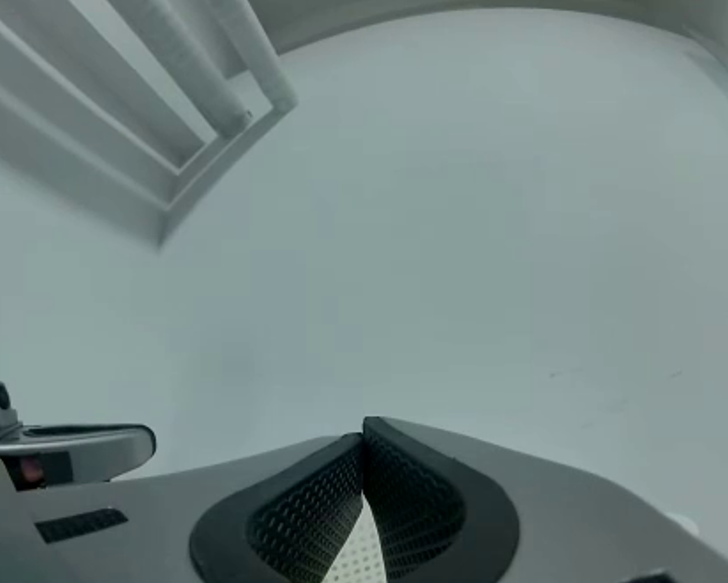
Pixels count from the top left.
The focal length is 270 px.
Question: How far does the surface at (128, 261) lie from the point of view of this shot? (in inches) Roughly is fine. Just the number.
Answer: 27

Question: What's the depth of the surface at (583, 142) in this frame? (in inches) Roughly is fine. Just the number.
Answer: 20

Question: How far does the camera sit from the surface at (158, 468)? (in inches) Roughly is fine. Just the number.
Answer: 22

Question: From the camera's viewpoint, is the surface at (475, 326) closer in than the surface at (314, 77)?
Answer: Yep

Question: Tell me the distance from the viewpoint to the surface at (234, 404). (in inches) Roughly is fine. Just the number.
Answer: 21

Question: What's the z-distance of the surface at (516, 342) from the camera? (in inches) Roughly is fine. Just the number.
Answer: 17

Question: How long would a straight line from the surface at (158, 468) to the surface at (583, 142) be? (in inches) Roughly is fine. Just the number.
Answer: 56

